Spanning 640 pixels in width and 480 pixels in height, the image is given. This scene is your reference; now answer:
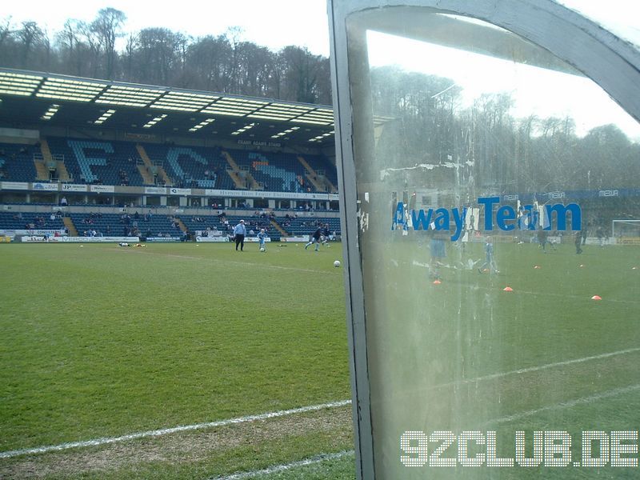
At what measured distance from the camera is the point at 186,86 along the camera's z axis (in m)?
55.2

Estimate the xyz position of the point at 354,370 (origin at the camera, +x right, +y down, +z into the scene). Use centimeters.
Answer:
(12, 47, 218)

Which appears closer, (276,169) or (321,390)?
(321,390)

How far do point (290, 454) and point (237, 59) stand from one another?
2249 inches

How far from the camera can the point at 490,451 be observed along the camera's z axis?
1.84 metres

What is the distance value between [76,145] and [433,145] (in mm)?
50319

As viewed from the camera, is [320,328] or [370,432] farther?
[320,328]

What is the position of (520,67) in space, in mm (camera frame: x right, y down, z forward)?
(562, -483, 1686)

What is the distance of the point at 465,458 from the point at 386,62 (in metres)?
1.36

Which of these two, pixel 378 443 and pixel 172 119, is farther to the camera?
pixel 172 119

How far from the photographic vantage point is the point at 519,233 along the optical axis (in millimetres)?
1707

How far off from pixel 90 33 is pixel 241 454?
54.6 m

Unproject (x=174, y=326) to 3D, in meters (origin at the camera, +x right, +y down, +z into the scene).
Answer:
(-1.94, 1.15, 8.05)

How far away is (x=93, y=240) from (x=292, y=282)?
32.2 metres

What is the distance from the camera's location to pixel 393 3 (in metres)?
1.98

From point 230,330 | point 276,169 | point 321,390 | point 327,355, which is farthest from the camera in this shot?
point 276,169

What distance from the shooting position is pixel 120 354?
20.8 ft

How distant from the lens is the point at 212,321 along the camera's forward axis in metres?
8.43

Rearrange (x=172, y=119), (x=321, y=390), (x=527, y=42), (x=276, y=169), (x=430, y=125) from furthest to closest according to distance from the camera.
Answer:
(x=276, y=169) > (x=172, y=119) > (x=321, y=390) > (x=430, y=125) > (x=527, y=42)

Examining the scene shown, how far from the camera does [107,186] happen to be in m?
45.7

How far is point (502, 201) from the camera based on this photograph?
1772mm

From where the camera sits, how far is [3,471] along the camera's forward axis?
11.2 feet

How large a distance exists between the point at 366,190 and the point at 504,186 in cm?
56
